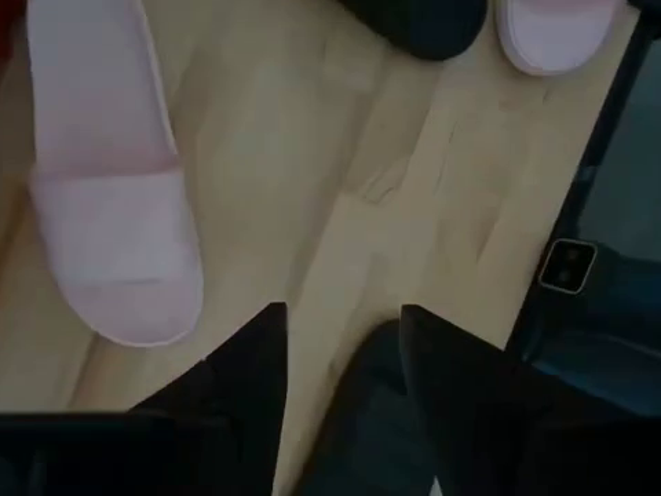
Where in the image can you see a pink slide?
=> column 114, row 219
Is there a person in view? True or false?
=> False
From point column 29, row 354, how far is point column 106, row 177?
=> Around 6.3 inches
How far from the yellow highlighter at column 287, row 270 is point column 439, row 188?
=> I can't find the yellow highlighter in this picture.
